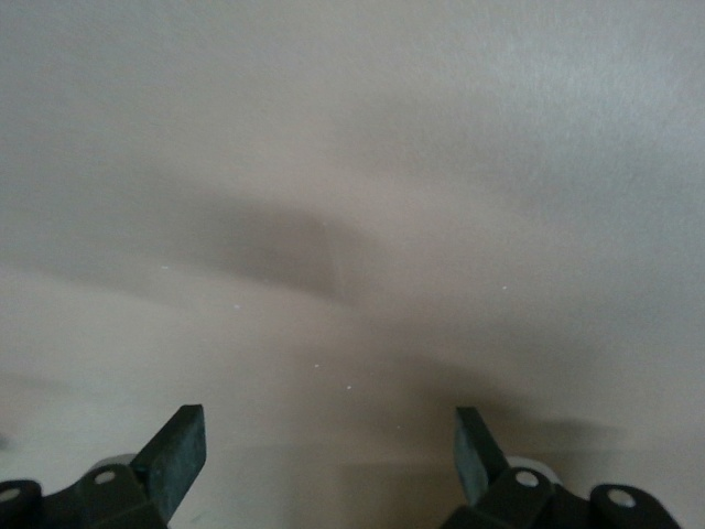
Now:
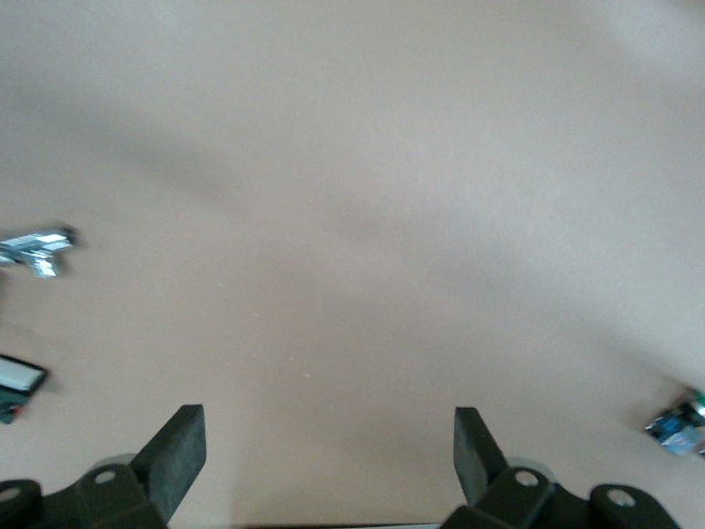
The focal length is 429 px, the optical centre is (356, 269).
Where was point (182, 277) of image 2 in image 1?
[96, 265]
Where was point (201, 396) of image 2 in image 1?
hidden
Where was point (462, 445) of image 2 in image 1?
on the gripper
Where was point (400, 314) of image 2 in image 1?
[495, 268]
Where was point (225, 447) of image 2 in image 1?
[254, 494]
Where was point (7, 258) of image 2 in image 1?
out of view
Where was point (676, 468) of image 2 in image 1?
out of view
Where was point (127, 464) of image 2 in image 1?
on the gripper
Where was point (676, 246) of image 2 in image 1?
out of view
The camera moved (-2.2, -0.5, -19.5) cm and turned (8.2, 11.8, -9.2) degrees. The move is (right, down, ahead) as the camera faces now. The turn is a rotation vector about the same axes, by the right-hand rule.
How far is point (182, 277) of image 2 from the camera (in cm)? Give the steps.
Same point in image 1: (96, 265)
Lens distortion: small
Without the rotation = (96, 265) rotated by (-8.2, -11.8, 9.2) degrees = (-45, 274)
Parallax in x = -45 - 182 = -227 px
Pixels from centre = -45 - 356 = -401 px
Depth = (focal length · move right - pixels from centre · move ahead) / parallax = (429 · (-2.2) - (-401) · (-19.5)) / (-227) = (-943.8 - 7819.5) / (-227) = -8763.3 / (-227) = 38.6 cm
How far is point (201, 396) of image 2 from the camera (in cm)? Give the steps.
Same point in image 1: hidden, so can't triangulate
Depth by eye ≈ 43.0 cm
